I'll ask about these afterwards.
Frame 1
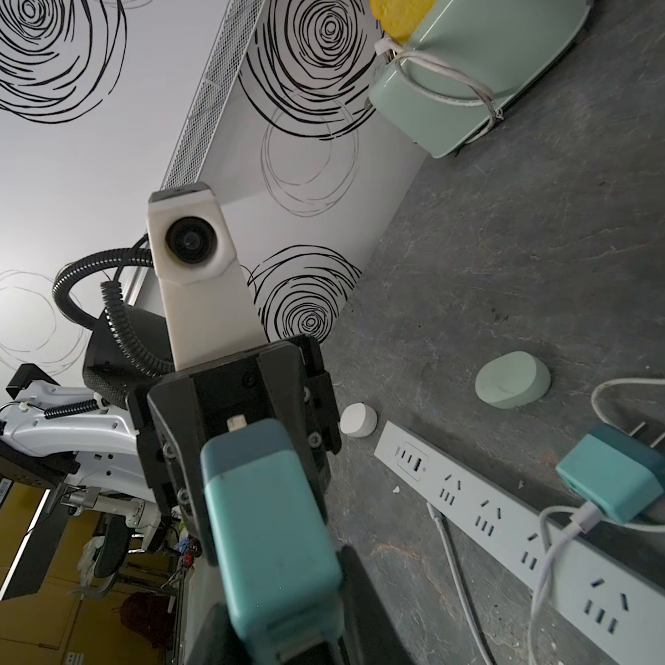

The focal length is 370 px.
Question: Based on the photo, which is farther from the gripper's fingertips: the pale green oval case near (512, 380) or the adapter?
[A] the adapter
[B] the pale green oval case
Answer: B

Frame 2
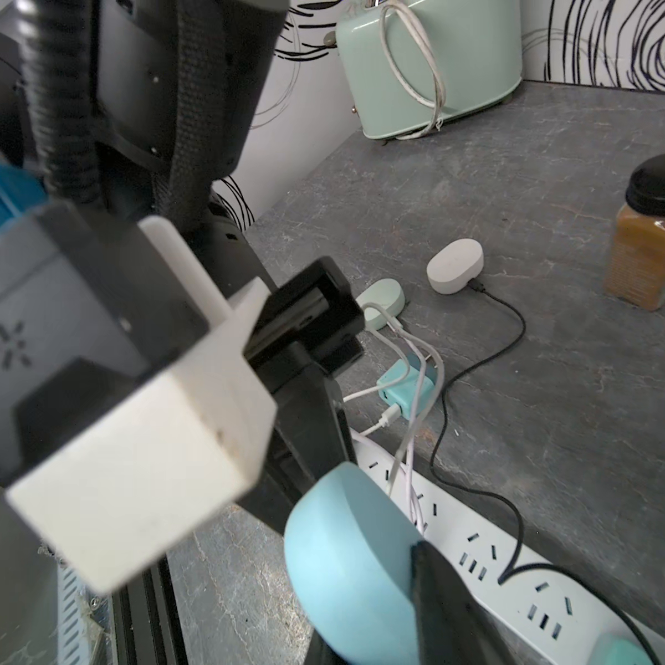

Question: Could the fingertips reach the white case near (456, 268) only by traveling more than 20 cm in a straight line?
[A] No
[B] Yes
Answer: B

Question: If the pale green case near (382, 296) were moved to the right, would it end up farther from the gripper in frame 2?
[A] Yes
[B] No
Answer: A

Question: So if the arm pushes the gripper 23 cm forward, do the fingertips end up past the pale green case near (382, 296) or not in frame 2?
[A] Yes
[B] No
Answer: B

